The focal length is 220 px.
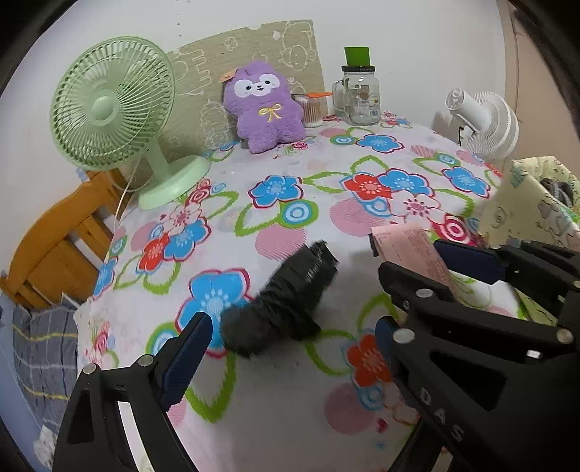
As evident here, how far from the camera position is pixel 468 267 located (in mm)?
102

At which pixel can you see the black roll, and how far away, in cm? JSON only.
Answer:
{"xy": [278, 301], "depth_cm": 15.2}

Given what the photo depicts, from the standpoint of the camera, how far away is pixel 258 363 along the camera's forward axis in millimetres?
152

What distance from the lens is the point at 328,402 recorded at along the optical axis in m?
0.12

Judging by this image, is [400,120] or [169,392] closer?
[169,392]

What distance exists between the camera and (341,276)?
189 mm

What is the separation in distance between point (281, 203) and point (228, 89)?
300 millimetres

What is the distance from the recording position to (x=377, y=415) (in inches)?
4.39

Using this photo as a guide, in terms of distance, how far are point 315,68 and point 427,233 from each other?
19.29 inches

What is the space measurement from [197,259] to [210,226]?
0.05m

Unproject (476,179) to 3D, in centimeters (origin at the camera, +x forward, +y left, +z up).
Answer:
(24.2, -28.4, 11.4)

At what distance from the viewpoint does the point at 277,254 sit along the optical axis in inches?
8.57

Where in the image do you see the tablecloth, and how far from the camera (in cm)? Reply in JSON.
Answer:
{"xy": [290, 160], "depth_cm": 34.9}

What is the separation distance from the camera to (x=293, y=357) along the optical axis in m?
0.15

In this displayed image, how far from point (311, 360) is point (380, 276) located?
0.08 metres

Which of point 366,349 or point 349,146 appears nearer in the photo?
point 366,349

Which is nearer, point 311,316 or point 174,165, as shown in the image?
point 311,316

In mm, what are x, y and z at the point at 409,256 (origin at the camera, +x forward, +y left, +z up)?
(126, -73, -2)

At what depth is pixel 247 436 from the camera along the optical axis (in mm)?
115
